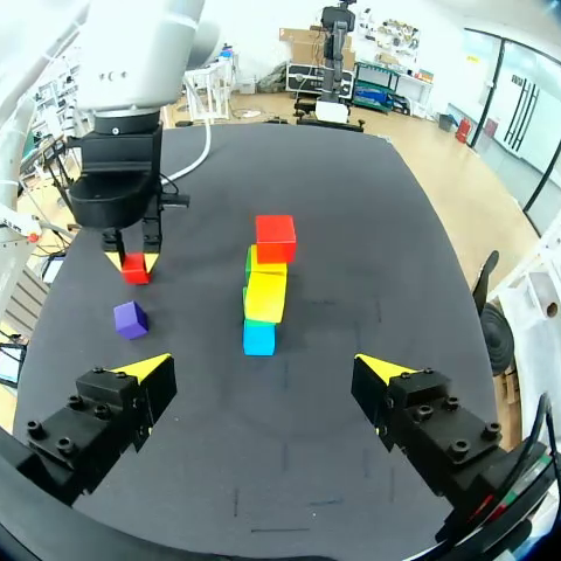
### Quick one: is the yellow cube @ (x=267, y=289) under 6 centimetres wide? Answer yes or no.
yes

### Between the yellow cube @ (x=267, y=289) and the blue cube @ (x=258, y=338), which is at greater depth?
the blue cube

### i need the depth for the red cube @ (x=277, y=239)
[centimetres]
about 19.0 centimetres

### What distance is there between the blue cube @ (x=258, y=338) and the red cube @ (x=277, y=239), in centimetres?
about 10.1 centimetres

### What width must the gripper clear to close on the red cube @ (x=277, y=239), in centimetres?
about 2.9 centimetres

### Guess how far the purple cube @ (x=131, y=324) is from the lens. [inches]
about 9.1 inches

